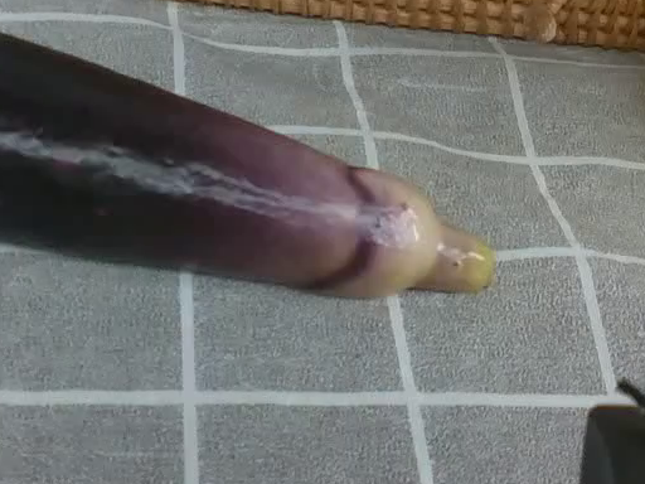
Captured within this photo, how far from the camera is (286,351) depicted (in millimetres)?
255

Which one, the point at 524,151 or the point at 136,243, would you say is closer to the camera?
the point at 136,243

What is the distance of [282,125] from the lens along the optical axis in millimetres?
304

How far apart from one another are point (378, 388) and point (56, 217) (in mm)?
79

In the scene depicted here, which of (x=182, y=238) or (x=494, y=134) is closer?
(x=182, y=238)

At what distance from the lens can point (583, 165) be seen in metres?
0.320

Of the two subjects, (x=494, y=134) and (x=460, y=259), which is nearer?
(x=460, y=259)

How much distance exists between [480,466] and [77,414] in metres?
0.085

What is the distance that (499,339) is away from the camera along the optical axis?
0.270m

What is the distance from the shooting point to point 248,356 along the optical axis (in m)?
0.252

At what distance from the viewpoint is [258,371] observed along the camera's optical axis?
0.819 ft

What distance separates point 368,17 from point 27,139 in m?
0.129

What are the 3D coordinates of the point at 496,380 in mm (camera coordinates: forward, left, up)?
(261, -40, -31)

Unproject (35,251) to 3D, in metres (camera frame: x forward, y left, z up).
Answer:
(0.258, 0.065, -0.002)

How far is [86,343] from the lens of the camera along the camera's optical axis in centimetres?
24.6

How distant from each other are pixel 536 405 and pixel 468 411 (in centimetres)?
1.7

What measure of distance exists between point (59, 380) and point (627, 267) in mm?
147

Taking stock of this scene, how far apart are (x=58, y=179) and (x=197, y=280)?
0.045 m

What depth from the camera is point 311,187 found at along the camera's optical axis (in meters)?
0.246

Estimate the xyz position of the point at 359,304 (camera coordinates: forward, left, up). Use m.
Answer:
(0.268, -0.009, -0.015)

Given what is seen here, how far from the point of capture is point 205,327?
0.255 m
